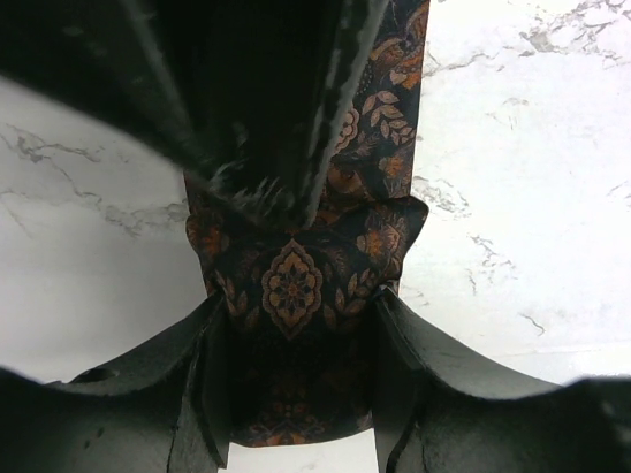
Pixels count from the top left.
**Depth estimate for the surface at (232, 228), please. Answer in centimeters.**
12.2 cm

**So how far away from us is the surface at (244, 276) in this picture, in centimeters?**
11.6 cm

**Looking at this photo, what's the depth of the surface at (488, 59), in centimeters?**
14.0 cm

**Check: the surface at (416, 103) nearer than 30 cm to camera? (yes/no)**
yes

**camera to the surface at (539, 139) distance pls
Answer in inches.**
5.9 in

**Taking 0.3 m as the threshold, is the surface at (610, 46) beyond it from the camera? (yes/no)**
no

